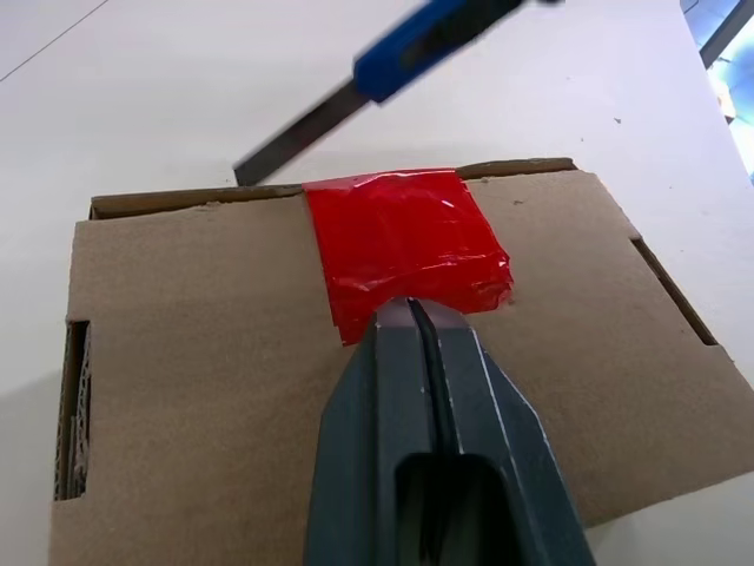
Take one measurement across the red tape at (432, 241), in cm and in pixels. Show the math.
Physical size ≈ 4.6 cm
Edges: (323, 265), (492, 228)
Size in the image = sqrt((492 - 323)^2 + (265 - 228)^2) = 173 px
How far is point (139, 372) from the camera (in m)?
0.092
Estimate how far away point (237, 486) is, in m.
0.083
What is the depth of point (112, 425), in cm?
8.6
